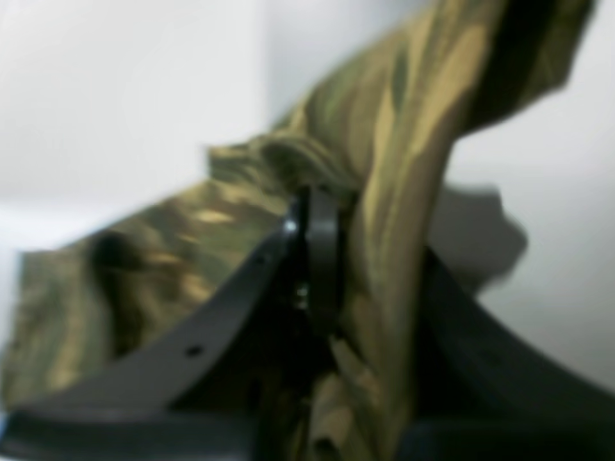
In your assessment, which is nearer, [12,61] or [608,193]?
[608,193]

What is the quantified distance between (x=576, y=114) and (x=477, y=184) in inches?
1.93

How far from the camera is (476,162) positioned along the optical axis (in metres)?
0.161

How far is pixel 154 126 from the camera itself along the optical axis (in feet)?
1.000

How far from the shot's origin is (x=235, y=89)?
10.16 inches

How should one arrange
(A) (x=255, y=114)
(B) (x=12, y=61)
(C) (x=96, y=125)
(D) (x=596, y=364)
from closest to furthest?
(D) (x=596, y=364), (A) (x=255, y=114), (C) (x=96, y=125), (B) (x=12, y=61)

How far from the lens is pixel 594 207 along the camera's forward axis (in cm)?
13.4

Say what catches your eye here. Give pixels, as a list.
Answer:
- shirt [389, 129]

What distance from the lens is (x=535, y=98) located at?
0.150m

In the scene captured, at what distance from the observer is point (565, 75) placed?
0.475ft

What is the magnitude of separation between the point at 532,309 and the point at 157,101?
12.21 inches

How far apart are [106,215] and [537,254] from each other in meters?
0.333

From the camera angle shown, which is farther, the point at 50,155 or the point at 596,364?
the point at 50,155

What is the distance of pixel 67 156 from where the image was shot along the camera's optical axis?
0.378 meters

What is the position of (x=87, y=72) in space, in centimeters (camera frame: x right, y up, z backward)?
(-22.2, 16.0, -37.5)

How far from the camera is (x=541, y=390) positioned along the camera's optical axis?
0.048 metres

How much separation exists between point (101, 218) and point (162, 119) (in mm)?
107

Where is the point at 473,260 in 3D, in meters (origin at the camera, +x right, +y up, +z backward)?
(0.077, -0.014, -0.157)
